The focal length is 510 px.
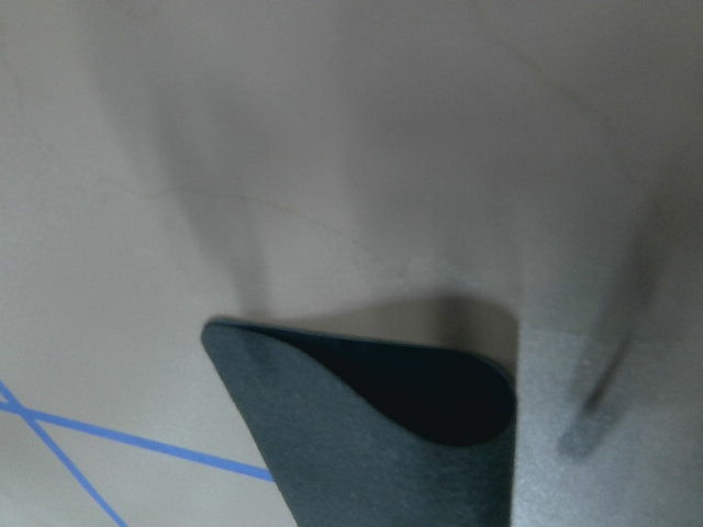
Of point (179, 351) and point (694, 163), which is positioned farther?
point (179, 351)

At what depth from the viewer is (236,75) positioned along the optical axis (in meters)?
0.098

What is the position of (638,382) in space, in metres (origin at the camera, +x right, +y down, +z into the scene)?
(0.067, 0.028, 0.119)

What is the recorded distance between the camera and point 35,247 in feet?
0.519

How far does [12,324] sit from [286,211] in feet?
0.476

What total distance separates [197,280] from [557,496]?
13.0 cm

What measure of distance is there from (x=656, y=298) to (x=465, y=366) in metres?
0.047

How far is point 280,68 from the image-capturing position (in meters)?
0.095

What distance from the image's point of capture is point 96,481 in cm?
29.6

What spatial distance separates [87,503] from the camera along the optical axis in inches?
12.72

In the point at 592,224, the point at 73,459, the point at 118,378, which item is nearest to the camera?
the point at 592,224

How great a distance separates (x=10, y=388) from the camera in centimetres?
23.9

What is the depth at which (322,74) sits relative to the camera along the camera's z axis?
0.305ft

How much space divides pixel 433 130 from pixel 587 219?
0.034 m

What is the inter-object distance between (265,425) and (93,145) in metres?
0.107

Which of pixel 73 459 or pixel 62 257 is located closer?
pixel 62 257

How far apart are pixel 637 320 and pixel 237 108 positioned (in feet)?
0.310

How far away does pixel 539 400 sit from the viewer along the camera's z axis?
13.3cm

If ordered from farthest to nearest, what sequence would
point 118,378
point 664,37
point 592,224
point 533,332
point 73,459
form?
point 73,459 > point 118,378 > point 533,332 > point 592,224 > point 664,37

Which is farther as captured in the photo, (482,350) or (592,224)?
(482,350)

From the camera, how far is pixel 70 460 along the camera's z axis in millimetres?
286

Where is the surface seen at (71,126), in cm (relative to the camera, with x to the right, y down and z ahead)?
(-6.7, -3.2, 12.0)

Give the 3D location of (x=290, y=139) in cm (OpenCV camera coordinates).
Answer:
(-1.3, -2.5, 10.4)
